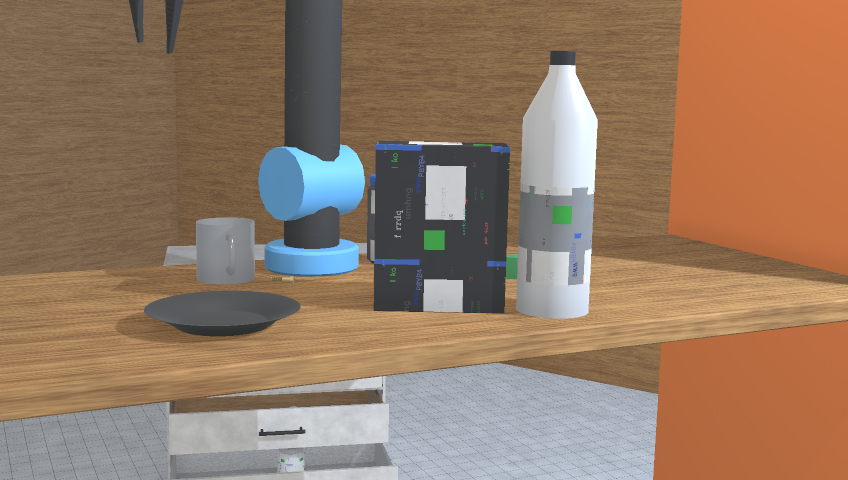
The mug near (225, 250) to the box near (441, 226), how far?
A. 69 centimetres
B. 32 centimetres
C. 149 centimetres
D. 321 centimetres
B. 32 centimetres
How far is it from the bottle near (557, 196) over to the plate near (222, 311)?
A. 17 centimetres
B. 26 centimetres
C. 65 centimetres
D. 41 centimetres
D. 41 centimetres
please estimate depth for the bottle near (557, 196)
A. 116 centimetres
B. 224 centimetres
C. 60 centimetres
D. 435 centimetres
A. 116 centimetres
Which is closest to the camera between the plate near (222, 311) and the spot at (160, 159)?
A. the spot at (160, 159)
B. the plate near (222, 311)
B. the plate near (222, 311)
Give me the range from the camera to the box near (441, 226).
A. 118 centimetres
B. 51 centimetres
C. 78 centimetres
A. 118 centimetres
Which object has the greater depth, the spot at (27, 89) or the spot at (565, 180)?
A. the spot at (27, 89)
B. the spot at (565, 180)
A. the spot at (27, 89)
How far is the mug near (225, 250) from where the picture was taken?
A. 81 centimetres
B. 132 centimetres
B. 132 centimetres
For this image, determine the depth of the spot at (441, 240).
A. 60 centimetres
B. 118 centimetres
B. 118 centimetres
